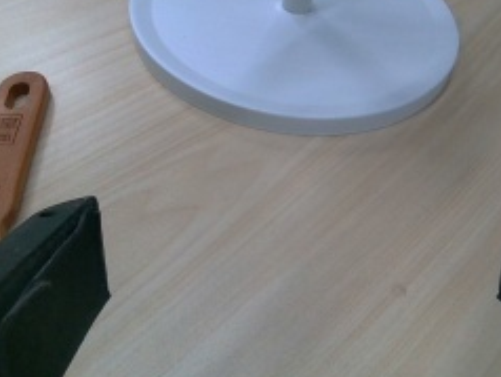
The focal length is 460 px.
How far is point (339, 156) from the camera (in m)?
0.23
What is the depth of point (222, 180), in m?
0.22
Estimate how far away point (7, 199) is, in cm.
19.0
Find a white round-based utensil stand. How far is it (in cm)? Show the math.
Position in the image: (299, 45)
Endpoints: (135, 34), (457, 34)
Size in the image = 457 - 135 = 322 px
Real size: about 19.8 cm
Depth = focal length * real size / size in the image = 460 * 19.8 / 322 = 28.3 cm
